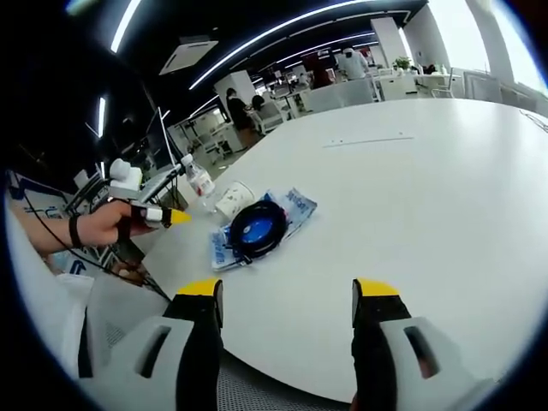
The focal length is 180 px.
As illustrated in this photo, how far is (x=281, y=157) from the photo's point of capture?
636mm

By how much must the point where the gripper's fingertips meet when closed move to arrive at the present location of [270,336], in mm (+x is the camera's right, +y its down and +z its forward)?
(-26, 110, 46)

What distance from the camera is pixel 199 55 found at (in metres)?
2.396

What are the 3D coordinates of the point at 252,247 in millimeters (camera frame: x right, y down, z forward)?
(-49, 76, 285)

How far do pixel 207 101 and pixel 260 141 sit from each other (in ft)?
16.625

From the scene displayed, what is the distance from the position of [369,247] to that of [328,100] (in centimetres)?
115.1

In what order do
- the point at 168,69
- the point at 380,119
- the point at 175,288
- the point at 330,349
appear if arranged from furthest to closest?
1. the point at 168,69
2. the point at 380,119
3. the point at 175,288
4. the point at 330,349

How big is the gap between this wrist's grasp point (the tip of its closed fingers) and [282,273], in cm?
13.2

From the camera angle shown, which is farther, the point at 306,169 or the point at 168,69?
the point at 168,69

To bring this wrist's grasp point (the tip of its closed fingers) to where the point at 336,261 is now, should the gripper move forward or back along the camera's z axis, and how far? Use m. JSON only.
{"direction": "forward", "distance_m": 0.101}

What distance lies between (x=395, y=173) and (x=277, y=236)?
10.54 inches

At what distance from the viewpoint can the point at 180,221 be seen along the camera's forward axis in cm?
31.4

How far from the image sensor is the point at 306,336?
0.526 ft

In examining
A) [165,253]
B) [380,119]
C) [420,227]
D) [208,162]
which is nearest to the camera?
[420,227]

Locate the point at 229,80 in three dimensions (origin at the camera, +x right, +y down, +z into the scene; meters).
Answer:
(-1.598, -3.598, 4.365)

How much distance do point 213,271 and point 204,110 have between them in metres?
5.768

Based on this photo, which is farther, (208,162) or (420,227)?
(208,162)

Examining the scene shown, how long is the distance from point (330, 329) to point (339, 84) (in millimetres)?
1284

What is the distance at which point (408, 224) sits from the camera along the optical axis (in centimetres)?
21.8

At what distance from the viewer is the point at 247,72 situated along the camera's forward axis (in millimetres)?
4352

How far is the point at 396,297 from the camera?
0.069 metres

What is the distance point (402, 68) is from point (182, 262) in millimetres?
3861

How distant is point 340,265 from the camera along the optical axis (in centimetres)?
22.2

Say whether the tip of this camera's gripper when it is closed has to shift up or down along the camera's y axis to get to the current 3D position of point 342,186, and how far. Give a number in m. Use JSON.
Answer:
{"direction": "up", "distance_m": 0.085}

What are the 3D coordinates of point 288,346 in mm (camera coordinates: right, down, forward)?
(7, 166, 156)

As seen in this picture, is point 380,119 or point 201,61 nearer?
point 380,119

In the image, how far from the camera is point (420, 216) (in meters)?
0.216
